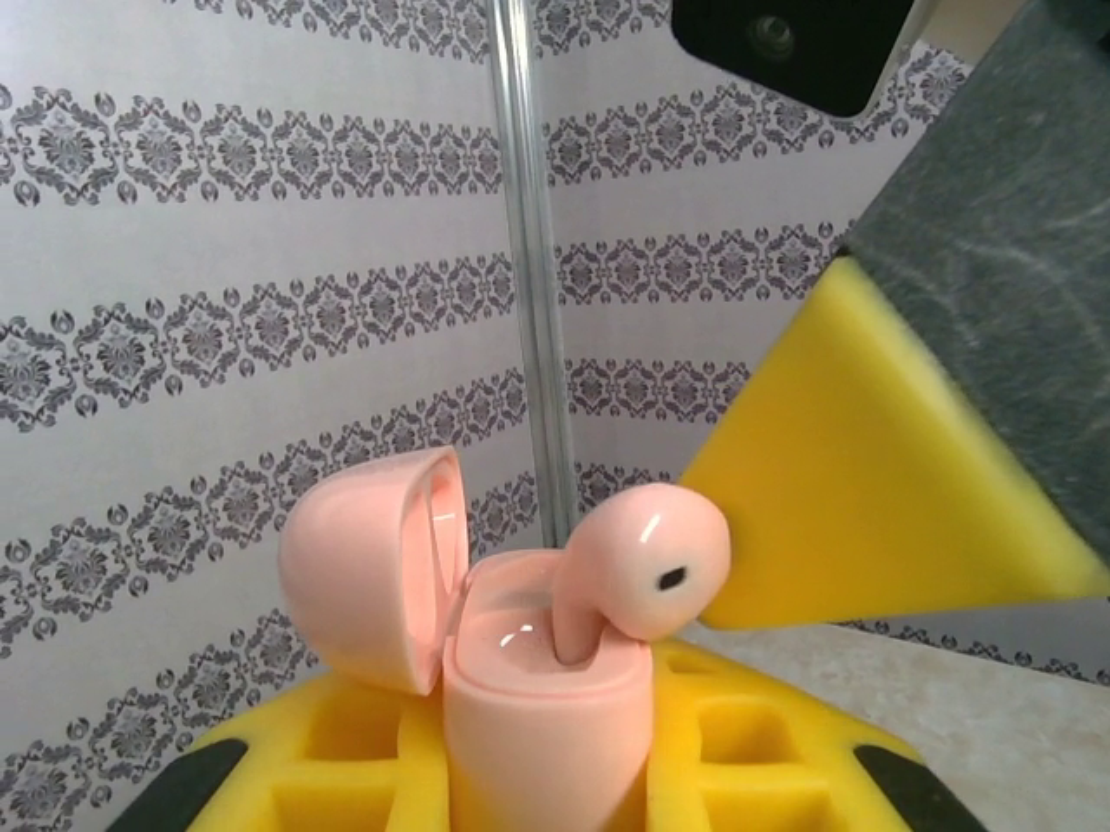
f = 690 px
Compute the position of the pink earbud relative to the camera in meters. Axis convention: x right, y down, z forward. (0.010, 0.013, 0.065)
